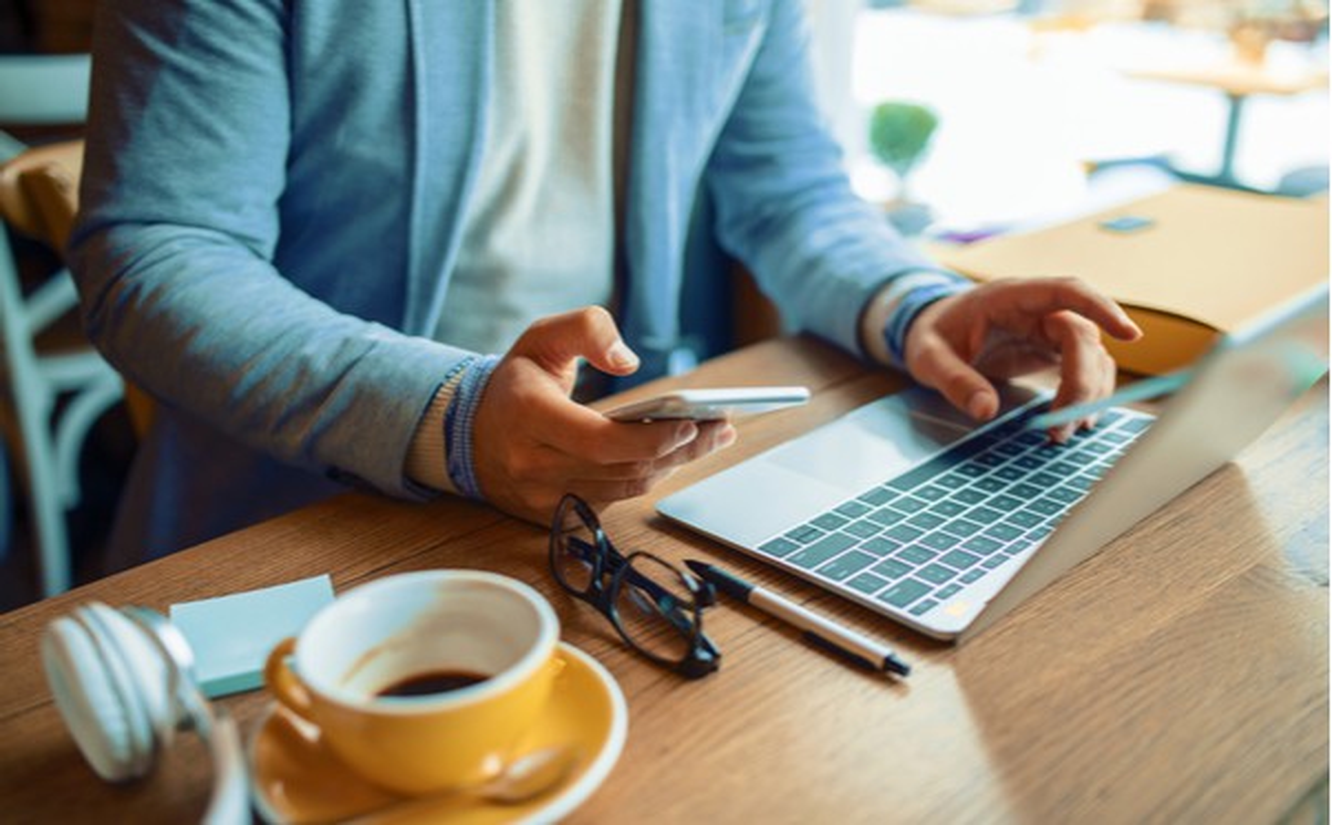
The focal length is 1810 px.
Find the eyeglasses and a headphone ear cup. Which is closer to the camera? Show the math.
Eyeglasses: at (633, 591), depth ≈ 94.9 cm
Headphone ear cup: at (102, 691), depth ≈ 78.7 cm
Depths: 78.7 < 94.9
Closer to the camera: headphone ear cup
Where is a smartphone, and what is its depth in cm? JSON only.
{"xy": [711, 403], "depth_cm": 91.7}
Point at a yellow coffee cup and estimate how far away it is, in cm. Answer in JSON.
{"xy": [423, 675], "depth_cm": 81.4}
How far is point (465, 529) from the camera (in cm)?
103.0
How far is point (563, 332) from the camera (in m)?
1.00
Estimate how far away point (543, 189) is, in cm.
137.0
